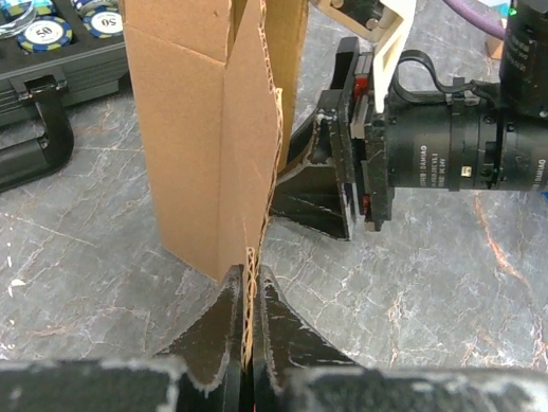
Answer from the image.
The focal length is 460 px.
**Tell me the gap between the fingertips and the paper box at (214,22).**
4 inches

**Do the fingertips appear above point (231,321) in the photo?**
yes

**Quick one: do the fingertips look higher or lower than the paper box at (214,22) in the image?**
lower

